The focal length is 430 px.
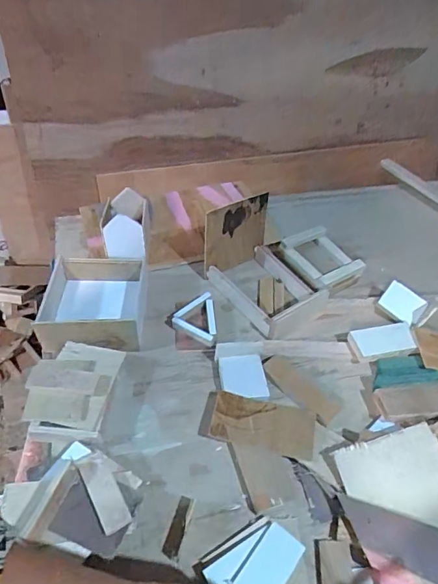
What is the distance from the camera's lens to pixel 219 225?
0.701m

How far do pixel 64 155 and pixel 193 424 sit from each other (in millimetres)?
892

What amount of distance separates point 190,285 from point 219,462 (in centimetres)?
32.0

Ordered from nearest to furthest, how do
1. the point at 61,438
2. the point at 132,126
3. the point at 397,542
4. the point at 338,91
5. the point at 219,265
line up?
the point at 397,542 → the point at 61,438 → the point at 219,265 → the point at 132,126 → the point at 338,91

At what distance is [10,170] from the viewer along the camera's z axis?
3.856ft

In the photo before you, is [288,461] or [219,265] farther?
[219,265]

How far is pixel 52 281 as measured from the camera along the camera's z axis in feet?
2.339

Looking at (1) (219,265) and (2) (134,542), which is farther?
(1) (219,265)

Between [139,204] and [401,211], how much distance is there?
1.721ft

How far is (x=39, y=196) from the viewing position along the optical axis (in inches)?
48.32

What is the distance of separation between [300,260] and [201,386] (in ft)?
0.991

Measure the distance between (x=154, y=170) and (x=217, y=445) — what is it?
0.901 meters

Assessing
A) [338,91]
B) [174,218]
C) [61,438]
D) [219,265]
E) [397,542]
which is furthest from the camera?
[338,91]

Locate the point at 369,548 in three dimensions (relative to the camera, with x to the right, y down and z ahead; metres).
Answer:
(0.163, 0.277, 0.470)

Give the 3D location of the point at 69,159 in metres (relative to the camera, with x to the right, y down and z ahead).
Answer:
(-0.389, -0.345, 1.128)

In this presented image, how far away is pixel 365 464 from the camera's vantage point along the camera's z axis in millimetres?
525

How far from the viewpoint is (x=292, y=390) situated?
61.6cm

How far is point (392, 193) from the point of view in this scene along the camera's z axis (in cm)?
92.6

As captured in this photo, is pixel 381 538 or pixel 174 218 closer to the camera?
pixel 381 538

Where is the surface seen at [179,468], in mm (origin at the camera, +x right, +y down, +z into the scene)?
(-49, 218, 537)

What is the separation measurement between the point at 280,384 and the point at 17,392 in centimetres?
105.5

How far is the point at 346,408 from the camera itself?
1.957ft

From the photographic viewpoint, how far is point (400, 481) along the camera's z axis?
1.690 ft
